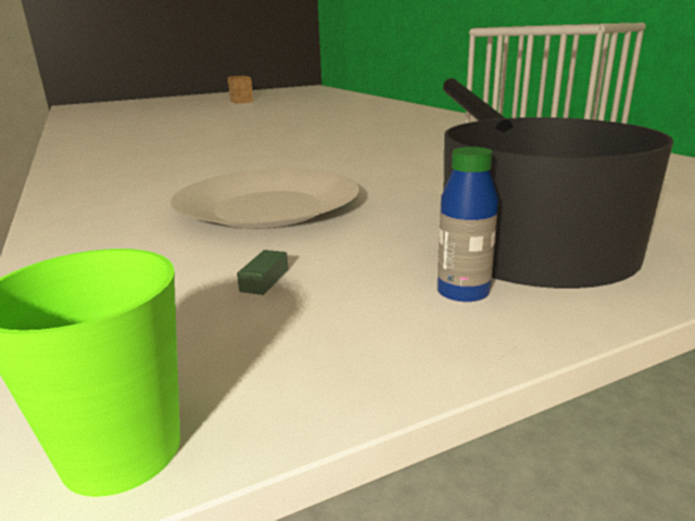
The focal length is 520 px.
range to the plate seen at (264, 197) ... 72.0 centimetres.
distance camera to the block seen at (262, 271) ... 45.7 centimetres.
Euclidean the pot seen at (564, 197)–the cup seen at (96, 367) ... 35.6 centimetres.
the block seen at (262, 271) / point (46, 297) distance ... 19.7 centimetres.
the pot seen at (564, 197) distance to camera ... 42.0 centimetres.
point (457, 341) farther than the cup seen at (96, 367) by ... 15.8 centimetres.
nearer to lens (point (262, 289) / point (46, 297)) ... Point (46, 297).
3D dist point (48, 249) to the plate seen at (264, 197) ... 26.9 centimetres.
